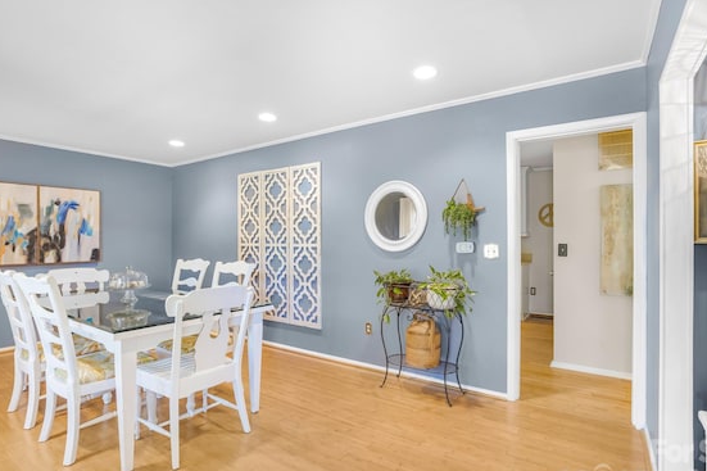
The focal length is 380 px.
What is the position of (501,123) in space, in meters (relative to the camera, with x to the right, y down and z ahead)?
(1.16, -0.87, 2.96)

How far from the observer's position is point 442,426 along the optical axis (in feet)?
8.26

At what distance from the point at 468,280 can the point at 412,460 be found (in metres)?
1.45

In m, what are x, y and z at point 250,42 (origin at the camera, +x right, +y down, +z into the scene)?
(-0.59, -1.12, 2.29)

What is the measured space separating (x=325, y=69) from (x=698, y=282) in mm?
2451

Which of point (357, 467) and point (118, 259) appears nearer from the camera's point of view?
point (357, 467)

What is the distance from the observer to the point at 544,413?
2657 mm

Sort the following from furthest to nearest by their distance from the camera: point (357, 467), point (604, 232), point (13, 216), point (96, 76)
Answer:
point (13, 216), point (604, 232), point (96, 76), point (357, 467)

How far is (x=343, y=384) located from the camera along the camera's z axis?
3.31 metres

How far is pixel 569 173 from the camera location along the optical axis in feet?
12.0

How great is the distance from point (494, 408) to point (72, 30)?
355cm

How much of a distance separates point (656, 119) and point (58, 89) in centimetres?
398

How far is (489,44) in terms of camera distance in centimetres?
225

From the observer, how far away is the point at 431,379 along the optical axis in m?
3.26

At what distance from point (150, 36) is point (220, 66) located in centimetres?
45

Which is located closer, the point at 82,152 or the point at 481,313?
the point at 481,313

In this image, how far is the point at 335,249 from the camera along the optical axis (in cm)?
393

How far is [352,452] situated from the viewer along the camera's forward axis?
7.30ft

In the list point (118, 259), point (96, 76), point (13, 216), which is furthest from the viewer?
point (118, 259)

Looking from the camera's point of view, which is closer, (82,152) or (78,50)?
(78,50)

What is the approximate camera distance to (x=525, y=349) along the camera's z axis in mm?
4281

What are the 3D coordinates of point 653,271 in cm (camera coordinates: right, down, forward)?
(166, 20, 203)

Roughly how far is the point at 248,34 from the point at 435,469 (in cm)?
261
